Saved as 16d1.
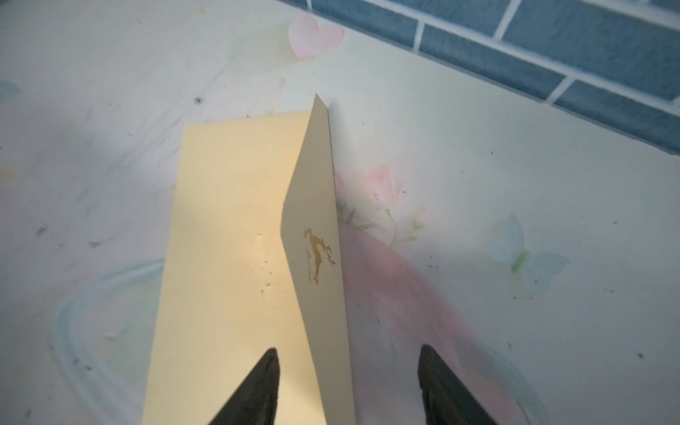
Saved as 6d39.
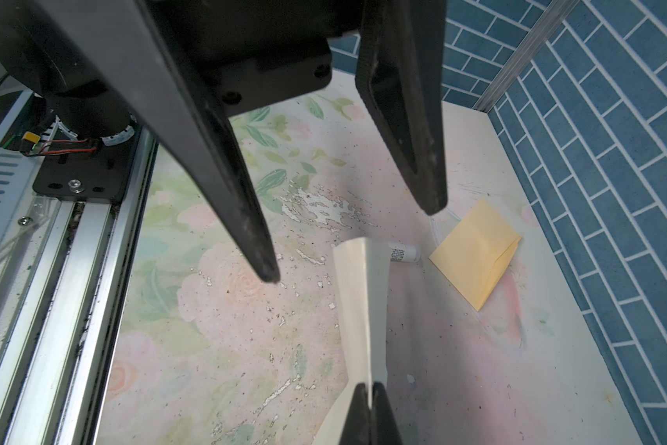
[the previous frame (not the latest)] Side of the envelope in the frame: left.
